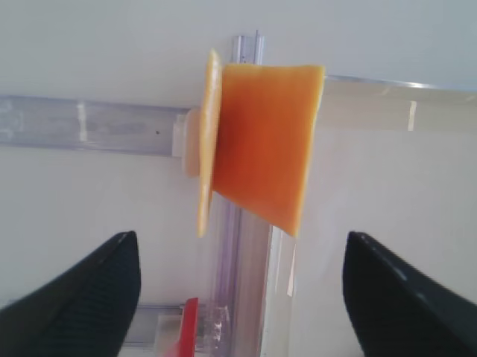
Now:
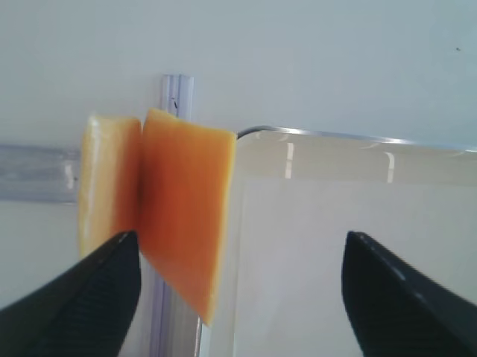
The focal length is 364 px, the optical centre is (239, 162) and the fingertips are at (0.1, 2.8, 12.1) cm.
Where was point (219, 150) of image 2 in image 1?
[308, 83]
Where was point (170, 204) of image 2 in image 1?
[253, 143]
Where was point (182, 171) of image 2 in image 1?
[266, 110]
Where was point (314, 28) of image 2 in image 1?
out of view
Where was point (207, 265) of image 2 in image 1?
[293, 186]
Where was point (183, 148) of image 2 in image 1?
[268, 89]
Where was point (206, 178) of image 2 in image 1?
[294, 110]
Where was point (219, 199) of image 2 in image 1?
[307, 126]
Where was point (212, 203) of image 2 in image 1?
[299, 132]
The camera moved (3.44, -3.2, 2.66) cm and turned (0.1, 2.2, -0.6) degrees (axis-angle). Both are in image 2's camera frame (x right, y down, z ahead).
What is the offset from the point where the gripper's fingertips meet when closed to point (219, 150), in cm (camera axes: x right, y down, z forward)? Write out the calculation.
Same point in image 1: (308, 83)
Lens distortion: small
With the camera's turn undone = (308, 83) rotated by (-0.1, -2.2, 0.6) degrees = (294, 85)
Shift in x = 294 - 219 = 75 px
Pixels from centre = 294 - 239 = 55 px
Depth = (focal length · move right - pixels from centre · move ahead) / shift = (364 · 3.44 - 55 · 2.66) / 75 = (1252.16 - 146.3) / 75 = 1105.86 / 75 = 14.7 cm
Right of the camera = (x - centre x) · depth / focal length = (219 - 239) · 14.7 / 364 = -0.8 cm
Down from the camera = (y - centre y) · depth / focal length = (150 - 162) · 14.7 / 364 = -0.5 cm
Offset = (right, down, depth) - fingertips = (-0.8, -0.5, 14.7) - (0.1, 2.8, 12.1) = (-0.9, -3.3, 2.6) cm
Between the fingers? no
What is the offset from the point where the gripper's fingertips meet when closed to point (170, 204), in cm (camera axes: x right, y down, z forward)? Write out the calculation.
Same point in image 1: (253, 143)
Lens distortion: small
With the camera's turn undone = (253, 143) rotated by (-0.1, -2.2, 0.6) degrees = (239, 144)
Shift in x = 239 - 170 = 69 px
Pixels from centre = 239 - 239 = 0 px
Depth = (focal length · move right - pixels from centre · move ahead) / shift = (364 · 3.44 - 0 · 2.66) / 69 = (1252.16 - 0) / 69 = 1252.16 / 69 = 18.1 cm
Right of the camera = (x - centre x) · depth / focal length = (170 - 239) · 18.1 / 364 = -3.4 cm
Down from the camera = (y - centre y) · depth / focal length = (204 - 162) · 18.1 / 364 = 2.1 cm
Offset = (right, down, depth) - fingertips = (-3.4, 2.1, 18.1) - (0.1, 2.8, 12.1) = (-3.5, -0.7, 6.0) cm
Between the fingers? no
